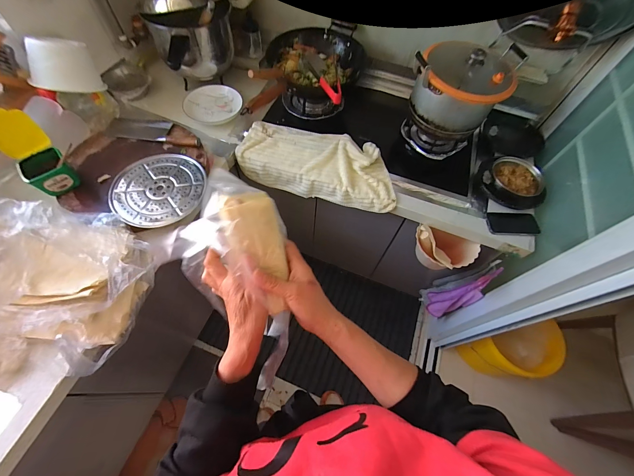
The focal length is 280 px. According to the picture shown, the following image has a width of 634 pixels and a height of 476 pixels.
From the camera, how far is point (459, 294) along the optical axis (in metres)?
1.094

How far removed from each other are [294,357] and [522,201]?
45.68 inches

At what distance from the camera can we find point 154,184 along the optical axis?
2.564 ft

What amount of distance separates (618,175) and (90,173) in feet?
4.428

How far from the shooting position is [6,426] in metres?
0.545

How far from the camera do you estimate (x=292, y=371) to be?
4.479 feet

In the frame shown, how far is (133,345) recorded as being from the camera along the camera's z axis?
1.351 m

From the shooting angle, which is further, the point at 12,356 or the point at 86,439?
the point at 86,439

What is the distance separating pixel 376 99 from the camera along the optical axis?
1161mm

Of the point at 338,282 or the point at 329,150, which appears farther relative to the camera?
the point at 338,282

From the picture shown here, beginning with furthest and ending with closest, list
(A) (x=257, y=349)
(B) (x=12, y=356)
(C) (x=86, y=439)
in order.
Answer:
(C) (x=86, y=439) → (B) (x=12, y=356) → (A) (x=257, y=349)

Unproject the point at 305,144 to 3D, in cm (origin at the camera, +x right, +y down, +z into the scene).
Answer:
(-3.8, -31.6, 93.2)

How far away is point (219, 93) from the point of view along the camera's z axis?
1.018 meters

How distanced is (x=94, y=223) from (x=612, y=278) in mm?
1205

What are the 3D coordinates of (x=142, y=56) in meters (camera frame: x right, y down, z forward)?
(-0.681, -0.709, 1.075)

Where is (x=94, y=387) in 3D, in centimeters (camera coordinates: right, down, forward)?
(-101.8, 68.2, 125.9)

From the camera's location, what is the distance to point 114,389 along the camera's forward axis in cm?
130.4

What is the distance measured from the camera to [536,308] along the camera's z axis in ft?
2.670

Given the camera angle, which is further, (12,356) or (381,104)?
(381,104)

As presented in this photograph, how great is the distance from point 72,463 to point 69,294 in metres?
1.152

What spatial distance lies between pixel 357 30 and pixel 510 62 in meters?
0.505

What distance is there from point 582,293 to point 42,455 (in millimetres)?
1989

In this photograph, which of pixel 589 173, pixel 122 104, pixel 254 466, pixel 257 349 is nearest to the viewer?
pixel 254 466
